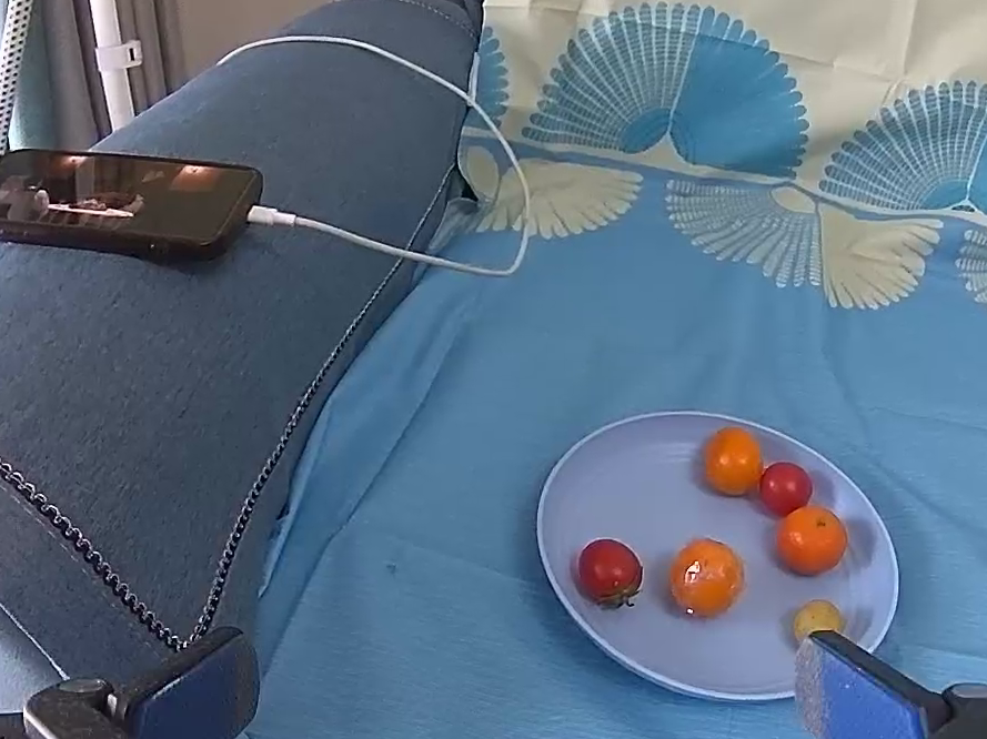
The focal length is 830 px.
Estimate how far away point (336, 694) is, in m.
0.360
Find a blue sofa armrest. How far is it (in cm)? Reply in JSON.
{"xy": [52, 459], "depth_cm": 27.2}
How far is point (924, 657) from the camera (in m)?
0.388
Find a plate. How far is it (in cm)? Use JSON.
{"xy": [632, 484], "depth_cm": 46.4}
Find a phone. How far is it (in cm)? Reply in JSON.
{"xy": [169, 209], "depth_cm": 35.6}
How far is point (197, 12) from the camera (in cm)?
93.5
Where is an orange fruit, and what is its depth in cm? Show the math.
Location: (706, 579)
Opposite edges: (706, 538), (706, 617)
Size in the image = 617 − 538 = 79 px
Real size ≈ 3.9 cm
Distance from the camera = focal length × real size / size in the image = 830 × 3.9 / 79 = 41.0 cm
